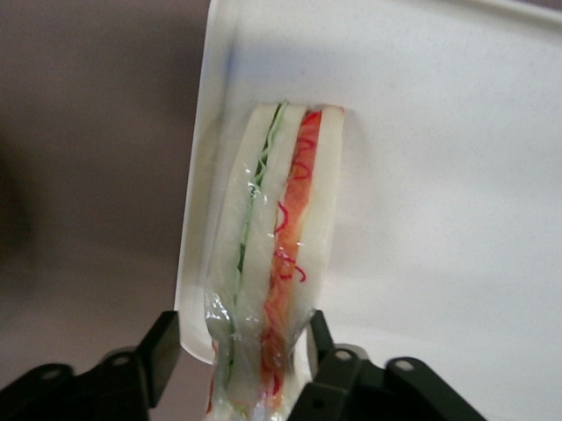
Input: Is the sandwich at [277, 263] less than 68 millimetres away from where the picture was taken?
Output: No.
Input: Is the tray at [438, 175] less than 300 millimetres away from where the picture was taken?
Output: Yes.
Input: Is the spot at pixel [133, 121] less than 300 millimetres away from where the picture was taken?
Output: Yes.
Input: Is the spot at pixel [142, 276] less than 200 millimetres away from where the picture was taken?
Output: No.
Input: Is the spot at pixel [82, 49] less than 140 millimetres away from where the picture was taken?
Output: No.
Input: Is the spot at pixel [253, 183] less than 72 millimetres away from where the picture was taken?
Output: No.
